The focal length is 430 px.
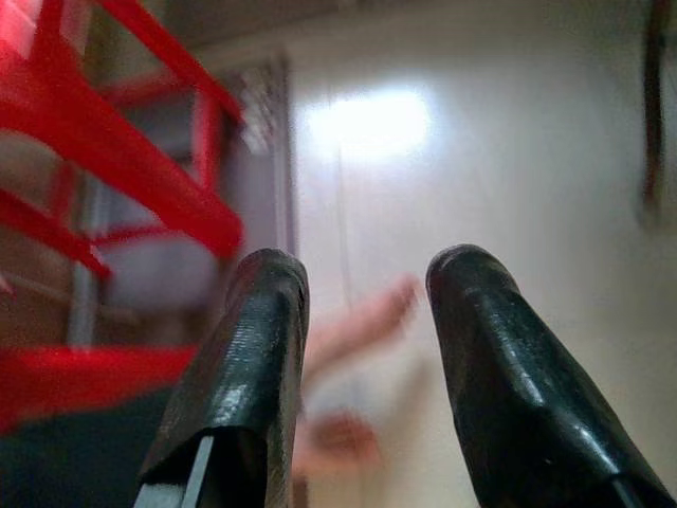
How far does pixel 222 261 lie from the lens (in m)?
0.845

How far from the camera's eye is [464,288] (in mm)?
79

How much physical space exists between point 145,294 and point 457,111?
700mm

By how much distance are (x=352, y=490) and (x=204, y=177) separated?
56.5 cm

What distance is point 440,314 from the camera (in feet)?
0.310

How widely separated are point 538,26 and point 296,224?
601mm

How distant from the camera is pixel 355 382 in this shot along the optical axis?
2.223ft

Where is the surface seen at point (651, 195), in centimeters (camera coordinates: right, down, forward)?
(46.7, -8.7, 64.3)

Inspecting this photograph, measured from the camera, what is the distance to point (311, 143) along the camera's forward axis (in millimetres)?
831

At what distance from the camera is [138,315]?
0.855m

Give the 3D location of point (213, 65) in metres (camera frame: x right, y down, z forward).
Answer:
(-0.281, -0.413, 0.942)

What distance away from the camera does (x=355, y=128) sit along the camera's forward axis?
816mm

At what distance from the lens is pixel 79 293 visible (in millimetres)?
869

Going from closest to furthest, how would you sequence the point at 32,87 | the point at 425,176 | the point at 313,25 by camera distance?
the point at 32,87 < the point at 425,176 < the point at 313,25

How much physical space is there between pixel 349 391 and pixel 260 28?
77.9 centimetres

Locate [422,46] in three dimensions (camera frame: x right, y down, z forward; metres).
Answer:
(0.159, -0.405, 0.836)

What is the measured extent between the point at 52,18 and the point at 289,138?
42.7cm

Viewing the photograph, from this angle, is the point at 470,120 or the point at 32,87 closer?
the point at 32,87

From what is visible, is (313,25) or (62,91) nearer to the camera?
(62,91)

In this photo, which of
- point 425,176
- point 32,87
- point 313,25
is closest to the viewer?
point 32,87

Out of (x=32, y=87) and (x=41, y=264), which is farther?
(x=41, y=264)

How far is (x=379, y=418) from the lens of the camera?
25.64 inches

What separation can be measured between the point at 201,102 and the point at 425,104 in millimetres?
424
